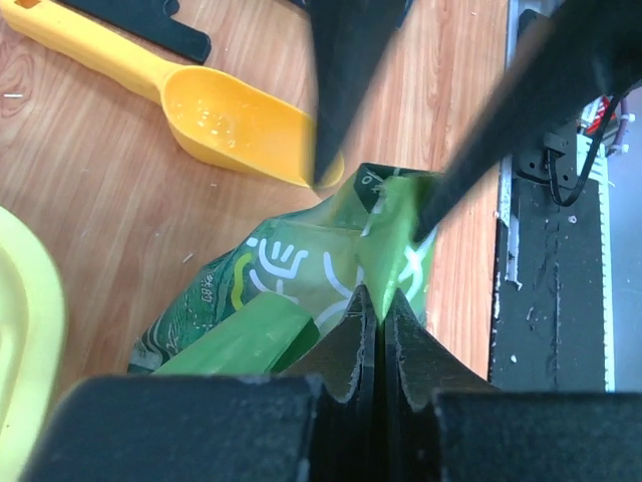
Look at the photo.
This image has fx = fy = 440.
**If the two objects were slid sideways until they lined up along the camera's line of sight, which would block the other from view, the green pouch at <319, 250> or the yellow scoop at <237, 128>?
A. the green pouch
B. the yellow scoop**
A

**Advising a photographer using on-camera flash on two matching objects: which risks being underexposed, the green pouch at <319, 250> or the yellow scoop at <237, 128>?
A. the green pouch
B. the yellow scoop**
B

